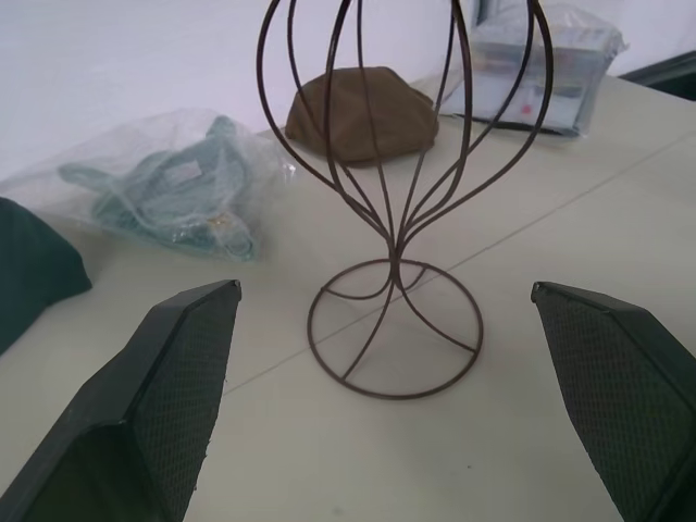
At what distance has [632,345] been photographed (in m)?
0.068

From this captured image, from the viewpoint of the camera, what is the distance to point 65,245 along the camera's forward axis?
445mm

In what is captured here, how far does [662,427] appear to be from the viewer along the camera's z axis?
0.062 m

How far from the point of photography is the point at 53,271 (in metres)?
0.436

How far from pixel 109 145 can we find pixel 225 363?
22.83 inches

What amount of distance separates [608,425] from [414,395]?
0.889ft

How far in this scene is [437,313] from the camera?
0.390 metres

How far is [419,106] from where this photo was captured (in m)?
0.613

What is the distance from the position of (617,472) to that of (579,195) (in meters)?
0.494

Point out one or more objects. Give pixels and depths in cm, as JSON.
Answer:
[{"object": "hat stand", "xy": [397, 219], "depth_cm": 49.2}]

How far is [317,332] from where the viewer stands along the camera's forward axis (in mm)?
385

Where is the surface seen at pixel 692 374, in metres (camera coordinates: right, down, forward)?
(0.050, 0.016, 0.061)

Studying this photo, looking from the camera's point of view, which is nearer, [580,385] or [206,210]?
[580,385]

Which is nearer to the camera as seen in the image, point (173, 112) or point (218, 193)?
point (218, 193)

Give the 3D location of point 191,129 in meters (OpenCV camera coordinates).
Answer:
(-0.206, -0.179, 0.570)

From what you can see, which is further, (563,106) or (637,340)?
(563,106)

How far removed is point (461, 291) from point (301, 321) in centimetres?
15.2

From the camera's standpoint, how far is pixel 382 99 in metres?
0.605
